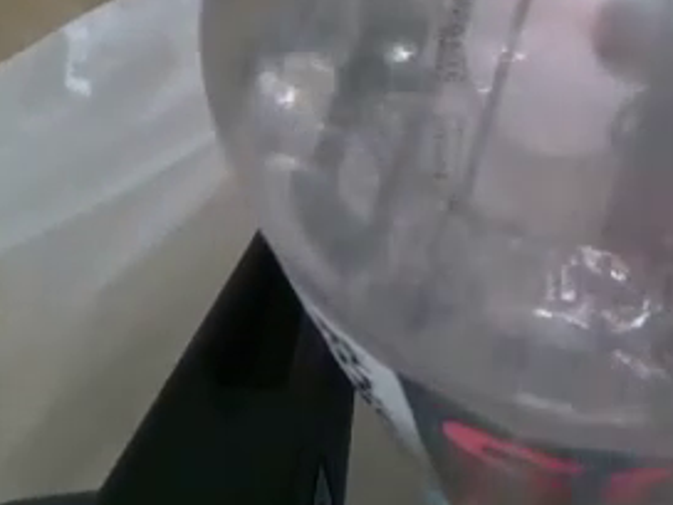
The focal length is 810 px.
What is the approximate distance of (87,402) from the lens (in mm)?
231

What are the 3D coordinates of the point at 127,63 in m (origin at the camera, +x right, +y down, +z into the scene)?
(-0.048, -0.045, 0.200)

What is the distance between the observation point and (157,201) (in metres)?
0.216

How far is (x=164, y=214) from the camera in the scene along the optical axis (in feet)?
0.718

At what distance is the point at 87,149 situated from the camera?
0.201m

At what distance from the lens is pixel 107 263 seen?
8.64 inches

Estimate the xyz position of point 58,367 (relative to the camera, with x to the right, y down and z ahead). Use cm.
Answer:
(-6.9, 2.9, 22.6)

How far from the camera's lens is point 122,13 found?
204mm

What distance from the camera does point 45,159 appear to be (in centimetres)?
19.8

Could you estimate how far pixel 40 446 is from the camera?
0.229 metres

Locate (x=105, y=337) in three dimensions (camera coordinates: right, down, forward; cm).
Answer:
(-5.9, 2.2, 22.9)

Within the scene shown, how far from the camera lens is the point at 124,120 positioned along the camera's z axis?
201 mm
